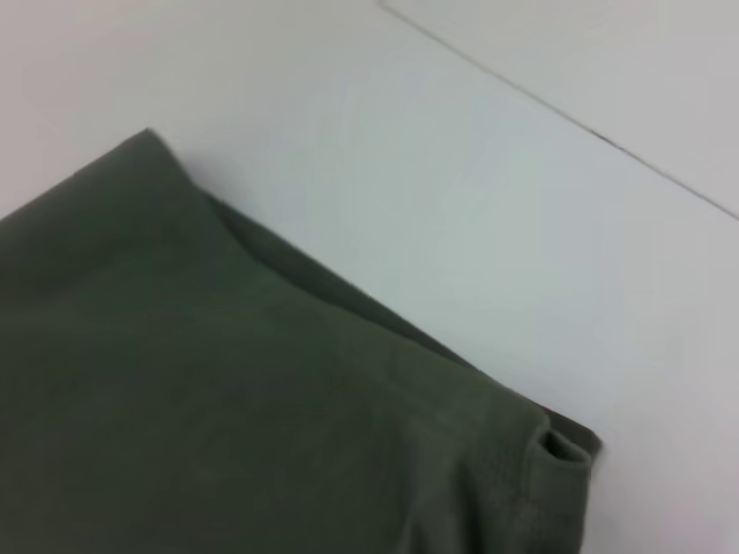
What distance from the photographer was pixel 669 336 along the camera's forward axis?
1.051 feet

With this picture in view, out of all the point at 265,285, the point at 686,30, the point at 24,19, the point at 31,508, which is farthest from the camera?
the point at 686,30

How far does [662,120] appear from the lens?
0.382 meters

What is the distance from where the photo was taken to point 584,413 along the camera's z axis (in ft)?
0.985

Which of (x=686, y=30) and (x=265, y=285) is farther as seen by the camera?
(x=686, y=30)

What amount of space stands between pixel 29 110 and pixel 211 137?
0.088m

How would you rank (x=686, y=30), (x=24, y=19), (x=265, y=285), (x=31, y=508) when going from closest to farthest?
(x=31, y=508), (x=265, y=285), (x=24, y=19), (x=686, y=30)

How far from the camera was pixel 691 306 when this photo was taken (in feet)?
1.080

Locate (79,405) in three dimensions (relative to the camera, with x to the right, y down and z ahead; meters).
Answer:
(-0.119, 0.050, 0.282)

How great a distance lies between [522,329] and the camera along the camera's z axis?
31.6cm

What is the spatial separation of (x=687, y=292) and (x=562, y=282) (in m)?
0.059

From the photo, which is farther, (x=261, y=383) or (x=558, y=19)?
(x=558, y=19)

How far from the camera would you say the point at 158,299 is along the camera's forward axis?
0.306 metres

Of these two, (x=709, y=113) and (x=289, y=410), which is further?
(x=709, y=113)

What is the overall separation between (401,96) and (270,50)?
0.075 m

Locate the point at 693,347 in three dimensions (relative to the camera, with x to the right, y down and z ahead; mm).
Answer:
(144, 31, 321)

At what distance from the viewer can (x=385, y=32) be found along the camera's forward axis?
1.287 feet

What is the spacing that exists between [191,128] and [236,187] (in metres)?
0.042

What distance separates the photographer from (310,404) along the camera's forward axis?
285 mm

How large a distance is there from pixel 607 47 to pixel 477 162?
4.65 inches

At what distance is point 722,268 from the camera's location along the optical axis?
0.342m

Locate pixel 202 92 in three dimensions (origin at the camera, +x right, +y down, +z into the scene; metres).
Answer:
(-0.089, -0.096, 0.360)

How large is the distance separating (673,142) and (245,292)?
9.42 inches
